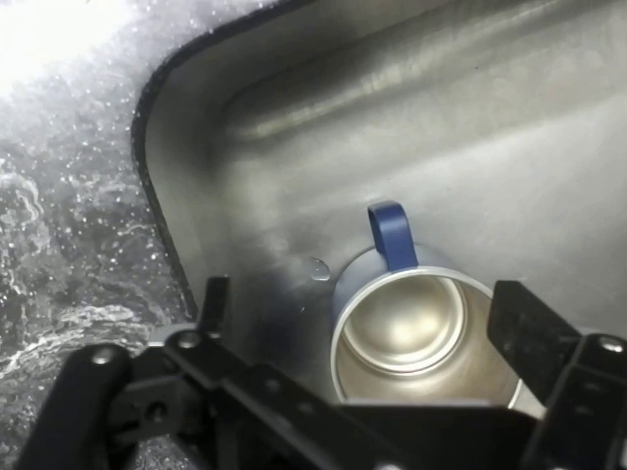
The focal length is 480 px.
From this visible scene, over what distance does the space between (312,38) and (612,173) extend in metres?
0.20

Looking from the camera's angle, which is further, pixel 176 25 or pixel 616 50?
pixel 616 50

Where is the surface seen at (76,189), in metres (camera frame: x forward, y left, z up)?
(0.185, 0.095, 0.018)

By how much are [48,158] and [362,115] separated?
188mm

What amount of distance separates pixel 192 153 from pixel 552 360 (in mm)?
199

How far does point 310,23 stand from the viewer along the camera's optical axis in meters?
0.21

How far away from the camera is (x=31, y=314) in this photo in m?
0.19

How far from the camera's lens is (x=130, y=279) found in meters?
0.19

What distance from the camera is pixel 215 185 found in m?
0.30

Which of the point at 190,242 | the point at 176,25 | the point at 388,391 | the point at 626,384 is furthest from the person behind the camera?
the point at 388,391

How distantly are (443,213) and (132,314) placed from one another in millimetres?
203

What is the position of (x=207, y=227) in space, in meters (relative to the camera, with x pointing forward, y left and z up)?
(0.258, 0.058, 0.004)

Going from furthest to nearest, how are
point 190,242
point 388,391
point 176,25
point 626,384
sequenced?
1. point 388,391
2. point 190,242
3. point 176,25
4. point 626,384

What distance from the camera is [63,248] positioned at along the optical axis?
0.19 m

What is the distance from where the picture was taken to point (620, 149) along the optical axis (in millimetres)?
301

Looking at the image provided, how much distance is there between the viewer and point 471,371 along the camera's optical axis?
0.927ft

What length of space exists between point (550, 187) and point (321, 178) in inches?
5.49

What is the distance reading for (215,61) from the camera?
0.660 ft

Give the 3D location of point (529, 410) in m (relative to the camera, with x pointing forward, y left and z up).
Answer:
(0.324, -0.140, -0.114)

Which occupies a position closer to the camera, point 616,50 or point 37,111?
point 37,111

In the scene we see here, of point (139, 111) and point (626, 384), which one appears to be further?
point (139, 111)

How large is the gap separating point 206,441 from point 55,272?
12.0cm

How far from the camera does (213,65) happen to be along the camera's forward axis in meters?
0.21
